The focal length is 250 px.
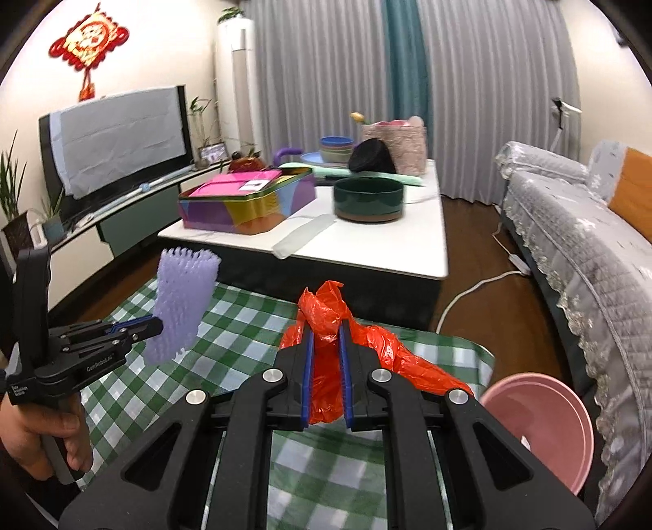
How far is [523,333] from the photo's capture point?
648mm

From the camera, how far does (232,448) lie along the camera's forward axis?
1.82 inches

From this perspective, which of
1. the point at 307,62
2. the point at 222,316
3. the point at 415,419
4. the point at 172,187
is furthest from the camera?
the point at 307,62

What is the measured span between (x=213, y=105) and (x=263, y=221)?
196.7 cm

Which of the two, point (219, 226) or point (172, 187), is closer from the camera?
point (219, 226)

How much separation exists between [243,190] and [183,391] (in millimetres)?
367

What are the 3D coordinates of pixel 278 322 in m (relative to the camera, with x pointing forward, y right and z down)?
(0.387, -0.075, 0.086)

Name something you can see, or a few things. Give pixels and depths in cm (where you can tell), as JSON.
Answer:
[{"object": "pink basin", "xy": [542, 428]}, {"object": "crumpled red plastic bag", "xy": [326, 322], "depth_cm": 11.4}]

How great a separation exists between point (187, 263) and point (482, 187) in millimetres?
2196

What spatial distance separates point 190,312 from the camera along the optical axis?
23.8 cm

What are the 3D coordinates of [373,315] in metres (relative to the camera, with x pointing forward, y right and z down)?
(0.364, 0.070, 0.071)

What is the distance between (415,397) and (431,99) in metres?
2.15

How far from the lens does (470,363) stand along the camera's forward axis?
28.2cm

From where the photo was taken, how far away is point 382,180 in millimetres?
502

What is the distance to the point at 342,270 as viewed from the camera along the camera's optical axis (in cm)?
34.1

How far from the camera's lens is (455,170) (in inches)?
69.46

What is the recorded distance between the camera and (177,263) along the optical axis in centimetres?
21.4
